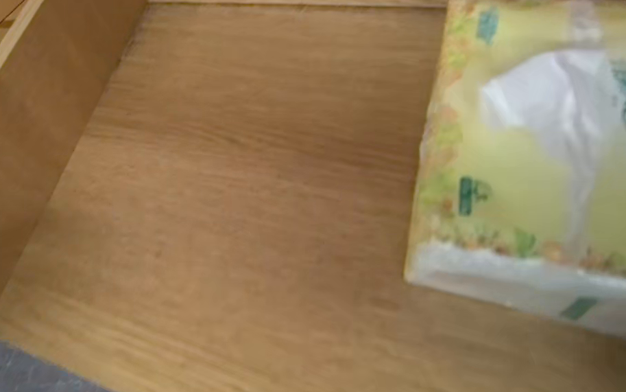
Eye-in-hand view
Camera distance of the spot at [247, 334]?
22.1cm
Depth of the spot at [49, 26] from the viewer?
23.7cm
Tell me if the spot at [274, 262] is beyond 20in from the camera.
nope
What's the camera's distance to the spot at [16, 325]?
22.5cm
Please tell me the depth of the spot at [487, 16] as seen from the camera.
23.1cm
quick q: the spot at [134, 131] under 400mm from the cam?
yep
